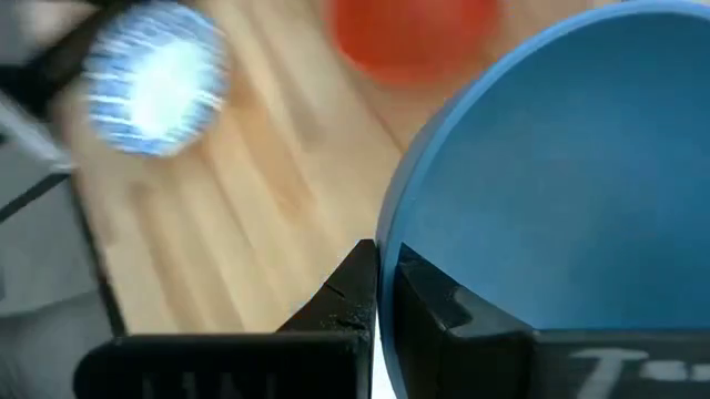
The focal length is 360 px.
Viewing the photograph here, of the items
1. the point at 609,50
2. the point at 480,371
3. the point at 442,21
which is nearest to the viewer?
the point at 480,371

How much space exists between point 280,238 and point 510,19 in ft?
1.057

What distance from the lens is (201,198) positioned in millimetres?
419

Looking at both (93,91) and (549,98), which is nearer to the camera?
(549,98)

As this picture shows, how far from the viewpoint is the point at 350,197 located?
0.369 metres

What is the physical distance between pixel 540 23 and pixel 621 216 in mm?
282

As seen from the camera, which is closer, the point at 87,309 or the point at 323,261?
the point at 323,261

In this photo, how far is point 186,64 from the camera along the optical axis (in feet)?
1.471

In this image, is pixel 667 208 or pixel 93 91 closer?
pixel 667 208

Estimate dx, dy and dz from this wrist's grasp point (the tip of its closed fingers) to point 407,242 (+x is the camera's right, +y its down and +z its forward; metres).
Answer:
(0.007, -0.004, 0.006)

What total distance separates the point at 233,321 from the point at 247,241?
0.087 meters

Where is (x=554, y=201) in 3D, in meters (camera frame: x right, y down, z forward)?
(0.075, 0.002, 0.133)

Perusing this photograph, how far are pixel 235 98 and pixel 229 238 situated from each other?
0.549 feet

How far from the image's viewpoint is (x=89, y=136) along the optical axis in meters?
0.487

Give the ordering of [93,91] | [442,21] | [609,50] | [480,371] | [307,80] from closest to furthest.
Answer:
1. [480,371]
2. [609,50]
3. [442,21]
4. [307,80]
5. [93,91]

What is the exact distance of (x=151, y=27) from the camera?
43.7 cm

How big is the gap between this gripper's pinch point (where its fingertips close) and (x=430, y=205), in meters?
0.023

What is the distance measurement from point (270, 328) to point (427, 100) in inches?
11.13

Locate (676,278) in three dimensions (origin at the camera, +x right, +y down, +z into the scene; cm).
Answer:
(12.3, 3.1, 13.6)

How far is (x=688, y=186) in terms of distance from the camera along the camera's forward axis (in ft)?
0.427

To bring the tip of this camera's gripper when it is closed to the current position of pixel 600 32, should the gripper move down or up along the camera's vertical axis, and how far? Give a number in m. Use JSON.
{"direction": "up", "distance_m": 0.065}

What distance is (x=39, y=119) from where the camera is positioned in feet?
1.641

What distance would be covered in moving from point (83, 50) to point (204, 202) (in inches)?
11.99

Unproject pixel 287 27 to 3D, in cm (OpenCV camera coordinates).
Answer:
(-7.7, -20.1, 42.6)

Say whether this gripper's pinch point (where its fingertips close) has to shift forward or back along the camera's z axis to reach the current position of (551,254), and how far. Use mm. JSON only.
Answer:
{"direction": "forward", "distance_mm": 28}

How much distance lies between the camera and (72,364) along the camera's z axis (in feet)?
1.406

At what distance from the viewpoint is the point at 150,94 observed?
1.498ft
